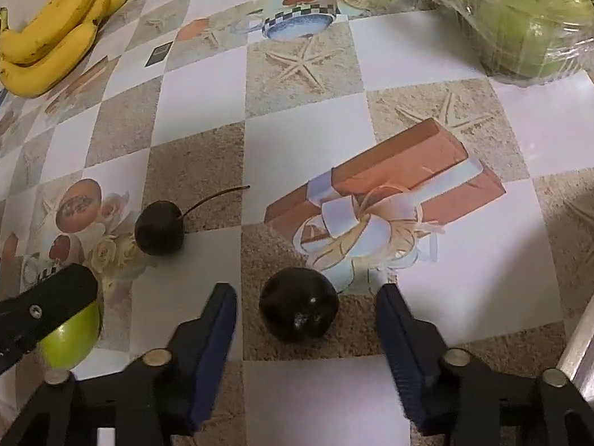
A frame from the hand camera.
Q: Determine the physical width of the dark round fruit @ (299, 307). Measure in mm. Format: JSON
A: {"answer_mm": 29}
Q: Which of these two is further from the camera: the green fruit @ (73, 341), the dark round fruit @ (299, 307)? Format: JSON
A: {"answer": "green fruit"}
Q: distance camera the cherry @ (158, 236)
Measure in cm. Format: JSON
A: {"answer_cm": 15}
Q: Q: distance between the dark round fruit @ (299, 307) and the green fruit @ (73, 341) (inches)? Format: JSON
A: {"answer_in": 5}
